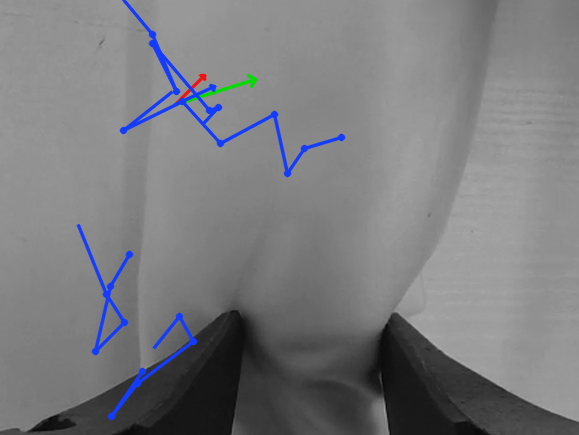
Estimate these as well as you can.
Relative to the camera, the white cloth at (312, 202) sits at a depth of 16.7 centimeters.
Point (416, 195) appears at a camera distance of 17.8 centimeters.
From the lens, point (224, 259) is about 17.6 centimeters away.
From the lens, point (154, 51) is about 16.8 centimeters away.
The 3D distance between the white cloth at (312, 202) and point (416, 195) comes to 3.9 centimeters.
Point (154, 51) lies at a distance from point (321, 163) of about 6.3 centimeters.
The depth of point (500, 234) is 18.4 centimeters.
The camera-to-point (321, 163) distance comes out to 16.7 centimeters.
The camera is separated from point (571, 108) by 17.9 centimeters.
